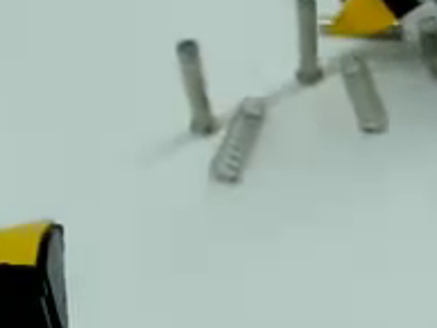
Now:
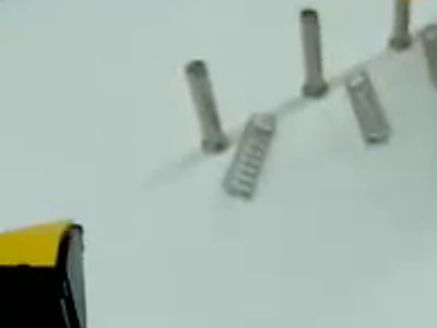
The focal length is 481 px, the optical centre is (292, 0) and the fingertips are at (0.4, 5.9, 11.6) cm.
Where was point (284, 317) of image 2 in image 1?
[270, 308]
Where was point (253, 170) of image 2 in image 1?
[241, 155]
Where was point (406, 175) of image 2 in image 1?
[401, 165]
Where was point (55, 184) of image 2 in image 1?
[41, 162]
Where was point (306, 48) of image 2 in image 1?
[301, 33]
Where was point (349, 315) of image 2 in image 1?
[339, 308]
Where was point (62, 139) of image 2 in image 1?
[49, 116]
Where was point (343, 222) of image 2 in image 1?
[333, 212]
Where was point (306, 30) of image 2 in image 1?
[302, 15]
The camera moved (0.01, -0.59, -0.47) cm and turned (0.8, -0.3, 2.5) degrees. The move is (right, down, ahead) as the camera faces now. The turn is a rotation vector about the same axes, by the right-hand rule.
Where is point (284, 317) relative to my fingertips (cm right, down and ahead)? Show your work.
Same point in image 1: (270, 308)
Lens distortion: too large to triangulate
Estimated depth: about 17.4 cm
Right of the camera: about -0.3 cm
Down from the camera: about 13.6 cm
Offset = (right, down, depth) - fingertips = (-0.3, 13.6, 17.4) - (0.4, 5.9, 11.6) = (-0.7, 7.7, 5.8) cm
Would the fingertips close on that exact spot? no
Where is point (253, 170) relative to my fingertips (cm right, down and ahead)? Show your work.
Same point in image 1: (241, 155)
Lens distortion: small
With the camera's turn undone = (241, 155) rotated by (-0.8, 0.3, -2.5) degrees = (250, 164)
Shift in y = 164 - 170 = -6 px, too small to triangulate
Estimated depth: about 24.8 cm
Right of the camera: about -2.1 cm
Down from the camera: about 9.1 cm
Offset = (right, down, depth) - fingertips = (-2.1, 9.1, 24.8) - (0.4, 5.9, 11.6) = (-2.5, 3.2, 13.2) cm
Would the fingertips close on that exact spot? no
